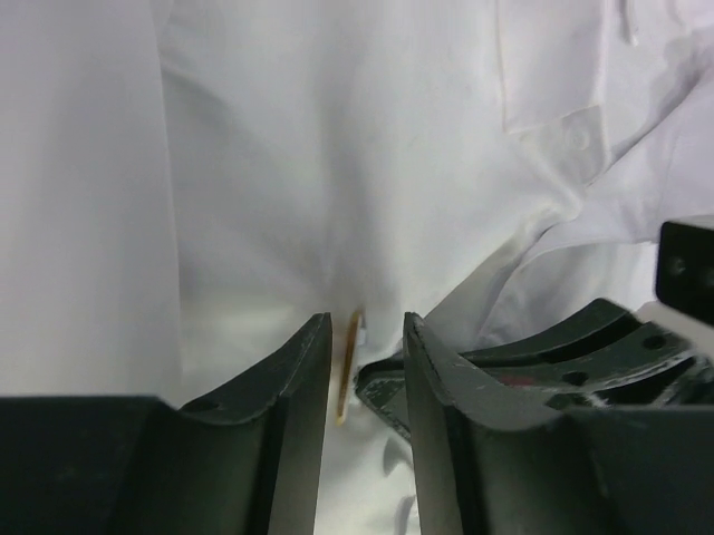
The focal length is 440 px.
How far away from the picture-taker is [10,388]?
0.122 metres

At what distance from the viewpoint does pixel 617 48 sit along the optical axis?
0.234m

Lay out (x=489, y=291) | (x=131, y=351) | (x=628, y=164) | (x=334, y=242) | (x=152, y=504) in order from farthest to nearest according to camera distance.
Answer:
(x=628, y=164) → (x=489, y=291) → (x=334, y=242) → (x=131, y=351) → (x=152, y=504)

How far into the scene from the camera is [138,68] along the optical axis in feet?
0.420

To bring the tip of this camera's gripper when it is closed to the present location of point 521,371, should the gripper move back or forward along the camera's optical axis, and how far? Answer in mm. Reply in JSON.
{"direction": "forward", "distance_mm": 23}

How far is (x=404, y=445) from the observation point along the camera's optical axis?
8.09 inches

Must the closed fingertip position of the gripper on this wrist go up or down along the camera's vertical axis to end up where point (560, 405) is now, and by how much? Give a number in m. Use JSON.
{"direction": "down", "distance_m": 0.031}

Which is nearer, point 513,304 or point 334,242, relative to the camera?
point 334,242

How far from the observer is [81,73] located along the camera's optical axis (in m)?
0.115

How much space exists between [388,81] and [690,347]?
0.151 m

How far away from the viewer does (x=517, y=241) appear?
0.216 m

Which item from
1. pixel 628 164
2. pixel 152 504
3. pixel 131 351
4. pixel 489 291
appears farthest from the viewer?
pixel 628 164

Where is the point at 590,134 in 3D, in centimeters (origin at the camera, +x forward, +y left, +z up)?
(20.3, -10.7, 6.3)

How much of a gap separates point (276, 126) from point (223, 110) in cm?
1.8

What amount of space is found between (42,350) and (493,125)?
0.625ft

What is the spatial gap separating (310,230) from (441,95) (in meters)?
0.080

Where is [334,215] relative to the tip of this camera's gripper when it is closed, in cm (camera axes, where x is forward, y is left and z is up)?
(2.0, 1.2, 4.0)

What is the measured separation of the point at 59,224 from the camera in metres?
0.120

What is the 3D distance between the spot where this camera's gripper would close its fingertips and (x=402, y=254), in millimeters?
48

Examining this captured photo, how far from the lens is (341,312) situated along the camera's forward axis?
176 millimetres

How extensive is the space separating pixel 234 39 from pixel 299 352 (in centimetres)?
10.5

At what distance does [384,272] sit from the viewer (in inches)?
7.22

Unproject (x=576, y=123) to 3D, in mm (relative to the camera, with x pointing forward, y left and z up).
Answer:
(204, -101, 69)

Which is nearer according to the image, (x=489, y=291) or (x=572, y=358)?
(x=572, y=358)

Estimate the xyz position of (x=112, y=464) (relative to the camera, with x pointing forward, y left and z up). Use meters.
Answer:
(0.032, 0.019, -0.015)

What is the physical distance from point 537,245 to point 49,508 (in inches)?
8.79
